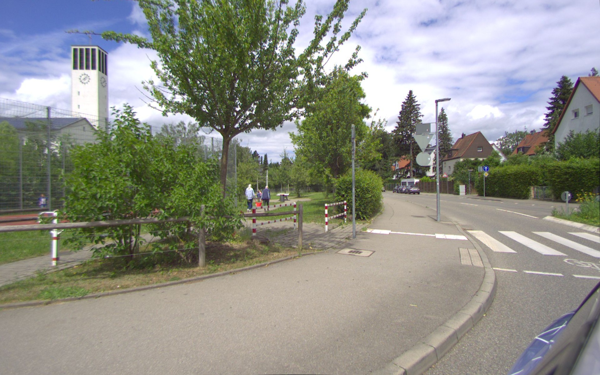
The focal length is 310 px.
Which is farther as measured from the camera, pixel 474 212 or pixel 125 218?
pixel 474 212

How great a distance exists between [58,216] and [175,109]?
359 cm

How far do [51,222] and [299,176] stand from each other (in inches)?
1624

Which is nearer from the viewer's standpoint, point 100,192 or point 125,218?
point 100,192

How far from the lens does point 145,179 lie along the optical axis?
5.92 metres

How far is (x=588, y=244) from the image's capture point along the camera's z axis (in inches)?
317

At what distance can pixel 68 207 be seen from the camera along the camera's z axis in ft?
14.9

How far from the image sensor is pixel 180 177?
5354 mm

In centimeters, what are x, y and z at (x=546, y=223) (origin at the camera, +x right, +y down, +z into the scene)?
(982, 148, 1214)

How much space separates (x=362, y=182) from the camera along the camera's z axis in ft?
43.5

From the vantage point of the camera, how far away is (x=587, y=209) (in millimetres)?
12375

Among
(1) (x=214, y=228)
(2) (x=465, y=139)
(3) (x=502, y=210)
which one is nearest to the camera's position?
(1) (x=214, y=228)

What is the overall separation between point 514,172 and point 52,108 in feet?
121

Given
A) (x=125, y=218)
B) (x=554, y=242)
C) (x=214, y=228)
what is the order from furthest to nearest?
1. (x=554, y=242)
2. (x=214, y=228)
3. (x=125, y=218)

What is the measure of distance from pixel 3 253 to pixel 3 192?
20.2 meters

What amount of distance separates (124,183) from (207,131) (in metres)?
4.66

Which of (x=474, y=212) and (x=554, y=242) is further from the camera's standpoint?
(x=474, y=212)

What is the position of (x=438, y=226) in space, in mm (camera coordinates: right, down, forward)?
(5410, 1556, 11788)

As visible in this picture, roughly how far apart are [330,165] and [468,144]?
5884 cm

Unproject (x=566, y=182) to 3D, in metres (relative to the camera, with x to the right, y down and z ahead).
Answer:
(21.38, -0.09, 24.52)

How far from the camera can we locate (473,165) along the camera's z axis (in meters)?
44.9

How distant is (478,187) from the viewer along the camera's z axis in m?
37.5

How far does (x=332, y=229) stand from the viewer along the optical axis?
10.6 m
